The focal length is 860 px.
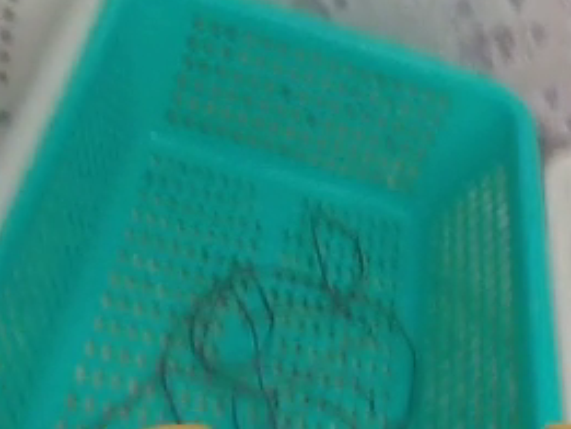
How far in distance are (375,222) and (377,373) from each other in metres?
0.111

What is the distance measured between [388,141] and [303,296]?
0.383 ft

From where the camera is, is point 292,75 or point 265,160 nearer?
point 292,75

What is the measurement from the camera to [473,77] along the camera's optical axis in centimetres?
52.6

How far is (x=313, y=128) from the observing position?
550 mm

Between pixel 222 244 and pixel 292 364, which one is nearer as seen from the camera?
pixel 292 364

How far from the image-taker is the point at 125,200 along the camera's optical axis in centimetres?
52.1

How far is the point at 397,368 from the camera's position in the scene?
1.629ft

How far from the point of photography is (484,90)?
1.704ft

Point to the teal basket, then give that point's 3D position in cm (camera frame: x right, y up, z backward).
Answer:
[508,283], at (11.7, -3.6, -44.6)

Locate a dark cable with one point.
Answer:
(285, 377)

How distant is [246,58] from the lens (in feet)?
1.719

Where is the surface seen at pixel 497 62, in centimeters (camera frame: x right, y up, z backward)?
(14.2, 10.1, -55.9)

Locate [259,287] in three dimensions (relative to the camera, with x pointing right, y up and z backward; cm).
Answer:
(-1.4, -4.2, -50.6)

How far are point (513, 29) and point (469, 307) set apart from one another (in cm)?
18.8

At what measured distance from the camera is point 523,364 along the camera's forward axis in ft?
1.329

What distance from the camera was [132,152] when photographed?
540 millimetres

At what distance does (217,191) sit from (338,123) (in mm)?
87
